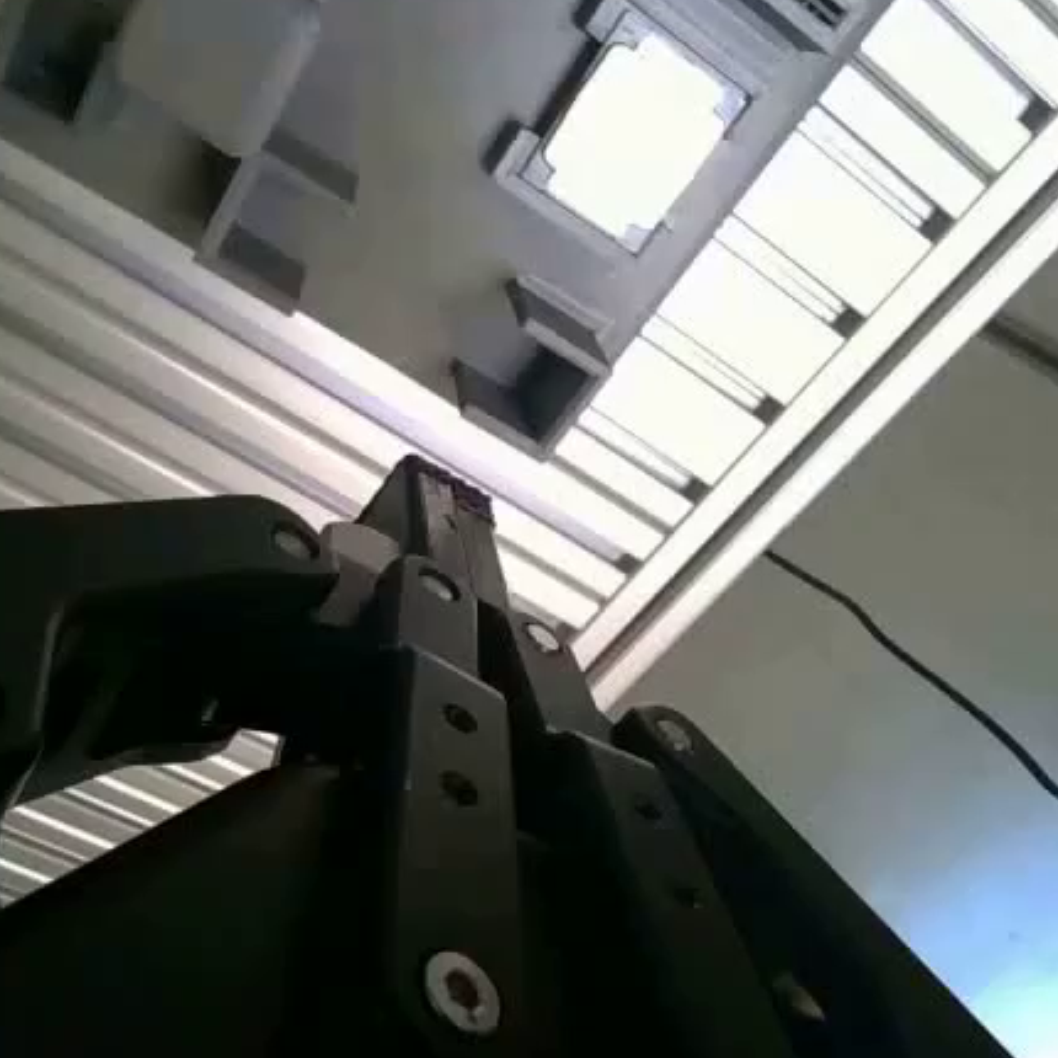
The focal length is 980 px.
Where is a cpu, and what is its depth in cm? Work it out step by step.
Location: (633, 131)
Edges: (577, 97), (693, 176)
Apparent span = sqrt((693 - 577)^2 + (176 - 97)^2) = 140 px
True span: about 4.2 cm
Distance = focal length * true span / apparent span = 980 * 4.2 / 140 = 29.4 cm
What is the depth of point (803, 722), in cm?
154.5
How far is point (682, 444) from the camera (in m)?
0.362
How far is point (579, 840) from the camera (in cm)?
8.8
